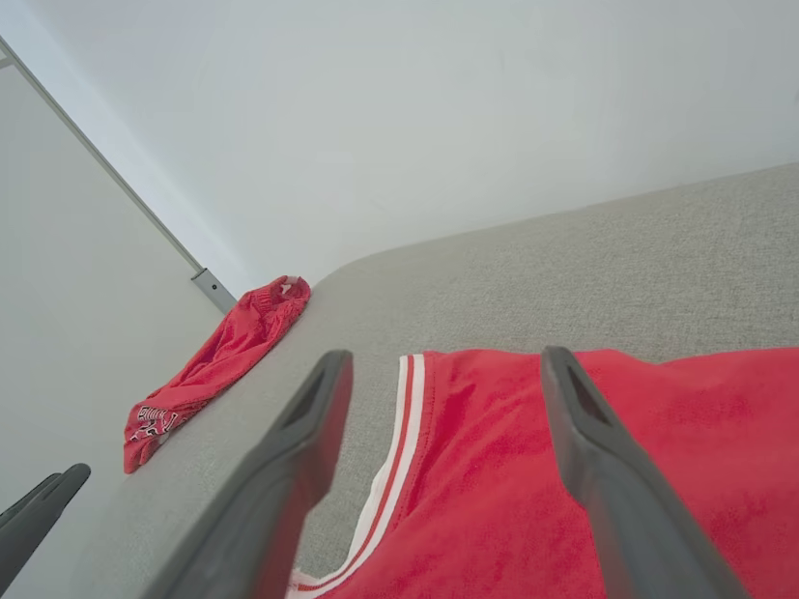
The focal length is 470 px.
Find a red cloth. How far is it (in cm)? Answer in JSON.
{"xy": [263, 315], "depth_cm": 56.9}
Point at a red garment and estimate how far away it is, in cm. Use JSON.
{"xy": [791, 436], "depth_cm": 15.6}
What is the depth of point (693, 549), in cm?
6.5
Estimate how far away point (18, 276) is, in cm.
85.6
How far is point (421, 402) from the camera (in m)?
0.25
